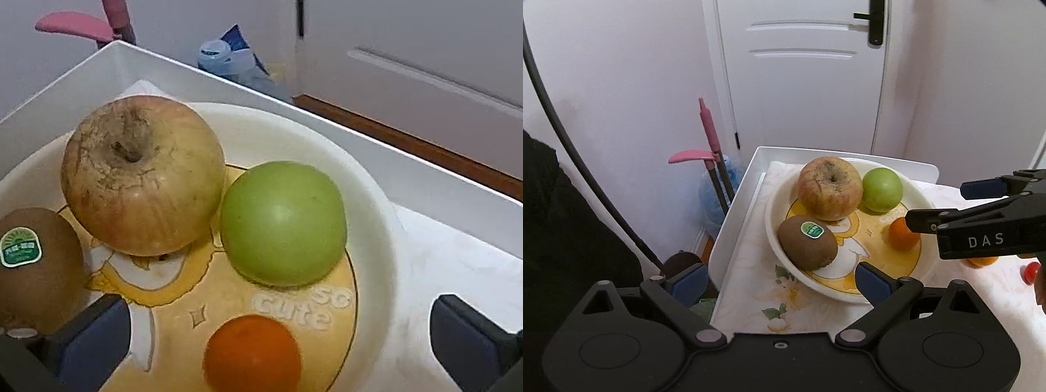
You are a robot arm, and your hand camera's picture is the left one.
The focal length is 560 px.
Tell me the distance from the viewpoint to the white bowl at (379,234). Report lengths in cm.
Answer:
23.4 cm.
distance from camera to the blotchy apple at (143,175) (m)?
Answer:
0.218 m.
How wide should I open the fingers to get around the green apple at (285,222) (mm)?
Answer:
52 mm.
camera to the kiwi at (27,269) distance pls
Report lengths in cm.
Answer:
20.8 cm.
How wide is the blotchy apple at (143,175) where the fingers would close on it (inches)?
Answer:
2.8 in.
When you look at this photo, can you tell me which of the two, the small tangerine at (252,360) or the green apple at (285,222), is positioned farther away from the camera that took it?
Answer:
The green apple.
